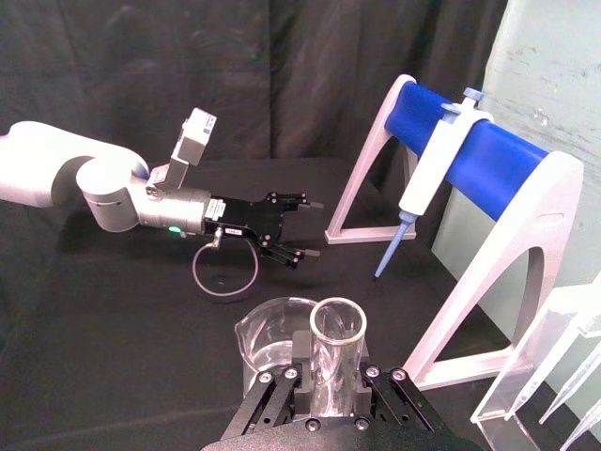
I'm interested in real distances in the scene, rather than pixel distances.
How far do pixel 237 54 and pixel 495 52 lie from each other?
562mm

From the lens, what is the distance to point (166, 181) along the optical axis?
412 mm

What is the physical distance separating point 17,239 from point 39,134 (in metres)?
0.581

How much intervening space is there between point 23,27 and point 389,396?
0.849 m

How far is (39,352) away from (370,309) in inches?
16.00

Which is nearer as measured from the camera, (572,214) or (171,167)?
(572,214)

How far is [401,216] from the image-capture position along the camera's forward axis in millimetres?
420

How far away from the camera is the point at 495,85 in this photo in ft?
2.730

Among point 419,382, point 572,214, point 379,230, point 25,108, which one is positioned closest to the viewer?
point 572,214

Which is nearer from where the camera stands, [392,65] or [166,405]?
[166,405]

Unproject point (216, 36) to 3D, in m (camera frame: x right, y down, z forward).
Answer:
(-0.164, -0.374, 0.722)

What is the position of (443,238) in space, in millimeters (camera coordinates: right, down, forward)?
(402, 33, 1030)

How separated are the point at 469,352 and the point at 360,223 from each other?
0.301m

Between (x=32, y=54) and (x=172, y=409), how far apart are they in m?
0.699

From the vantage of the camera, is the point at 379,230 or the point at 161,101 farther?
the point at 161,101

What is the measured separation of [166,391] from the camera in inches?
15.28

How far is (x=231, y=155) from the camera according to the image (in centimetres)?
87.8

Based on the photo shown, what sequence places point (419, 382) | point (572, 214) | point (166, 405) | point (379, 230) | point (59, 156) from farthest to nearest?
1. point (379, 230)
2. point (59, 156)
3. point (419, 382)
4. point (166, 405)
5. point (572, 214)

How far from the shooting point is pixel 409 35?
782 mm

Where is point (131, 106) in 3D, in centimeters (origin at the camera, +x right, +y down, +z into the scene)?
(-35.0, -25.0, 76.7)

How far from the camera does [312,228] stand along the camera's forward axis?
0.666m

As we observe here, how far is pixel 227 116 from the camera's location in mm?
819

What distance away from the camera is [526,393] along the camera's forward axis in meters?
0.339
